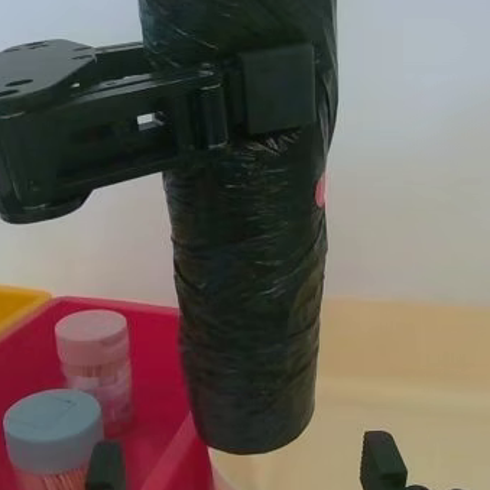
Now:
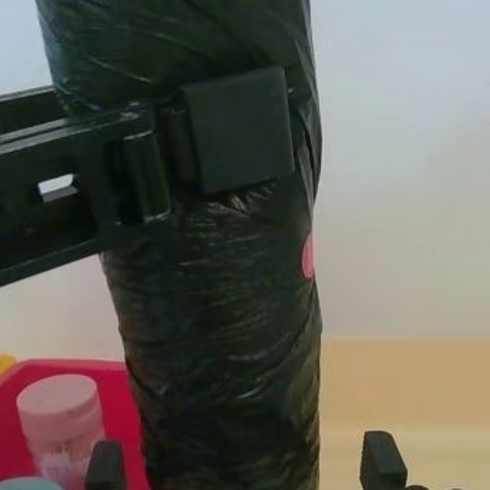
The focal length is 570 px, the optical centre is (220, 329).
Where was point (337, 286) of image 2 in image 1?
[352, 249]
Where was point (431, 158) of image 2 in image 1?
[449, 134]
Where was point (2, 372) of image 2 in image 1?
[40, 304]
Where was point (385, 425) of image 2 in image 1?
[384, 380]
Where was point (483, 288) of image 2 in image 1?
[487, 260]
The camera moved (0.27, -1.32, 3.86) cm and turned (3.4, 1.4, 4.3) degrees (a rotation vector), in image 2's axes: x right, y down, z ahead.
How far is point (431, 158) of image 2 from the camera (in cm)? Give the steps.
Match in image 1: (449, 134)
Lens distortion: small
Corrected for the turn = (449, 134) rotated by (-3.4, -1.4, -4.3) degrees = (415, 157)
Shift in x = 415 - 431 = -16 px
Pixels from centre = 415 - 220 = 195 px
Depth = (focal length × move right - pixels from centre × move ahead) / shift = (570 × 0.27 - 195 × 3.86) / (-16) = (153.9 - 752.7) / (-16) = -598.8 / (-16) = 37.4 cm
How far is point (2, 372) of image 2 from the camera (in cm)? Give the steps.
Match in image 1: (40, 304)
Lens distortion: small
Corrected for the turn = (40, 304) rotated by (-3.4, -1.4, -4.3) degrees = (24, 352)
Shift in x = 24 - 2 = 22 px
Pixels from centre = 24 - 220 = -196 px
Depth = (focal length × move right - pixels from centre × move ahead) / shift = (570 × 0.27 - (-196) × 3.86) / 22 = (153.9 - (-756.56)) / 22 = 910.46 / 22 = 41.4 cm
